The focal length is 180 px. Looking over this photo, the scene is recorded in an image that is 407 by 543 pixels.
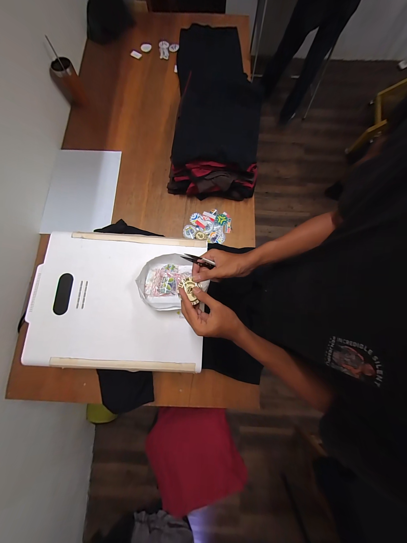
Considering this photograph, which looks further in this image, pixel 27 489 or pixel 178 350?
pixel 27 489

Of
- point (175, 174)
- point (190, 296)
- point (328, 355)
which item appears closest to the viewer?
point (328, 355)

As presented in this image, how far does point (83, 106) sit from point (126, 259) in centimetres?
85.3

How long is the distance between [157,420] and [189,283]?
856 mm

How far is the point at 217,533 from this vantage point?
47.75 inches

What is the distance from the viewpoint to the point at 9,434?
1160mm

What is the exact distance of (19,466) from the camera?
1088mm

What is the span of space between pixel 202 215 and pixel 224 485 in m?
1.147

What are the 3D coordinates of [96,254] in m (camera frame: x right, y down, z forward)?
(-0.336, -0.054, 0.578)

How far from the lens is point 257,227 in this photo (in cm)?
159.7

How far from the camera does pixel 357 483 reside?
45.78 inches

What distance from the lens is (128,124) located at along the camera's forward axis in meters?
0.889

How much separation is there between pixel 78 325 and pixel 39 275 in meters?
0.203

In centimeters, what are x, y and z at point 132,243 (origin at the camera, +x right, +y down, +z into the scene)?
(-22.5, -8.8, 58.5)

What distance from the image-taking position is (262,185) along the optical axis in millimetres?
1682

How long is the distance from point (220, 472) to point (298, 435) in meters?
0.875

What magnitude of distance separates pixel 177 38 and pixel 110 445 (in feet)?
8.673

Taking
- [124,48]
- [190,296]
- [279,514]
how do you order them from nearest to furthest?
1. [190,296]
2. [124,48]
3. [279,514]

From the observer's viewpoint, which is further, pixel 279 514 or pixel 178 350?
pixel 279 514

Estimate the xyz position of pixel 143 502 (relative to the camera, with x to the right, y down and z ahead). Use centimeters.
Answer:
(-39.5, 152.9, 122.0)

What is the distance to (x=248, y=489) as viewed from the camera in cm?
122.3

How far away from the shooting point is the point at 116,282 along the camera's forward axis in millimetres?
573

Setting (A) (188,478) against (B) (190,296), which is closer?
(B) (190,296)
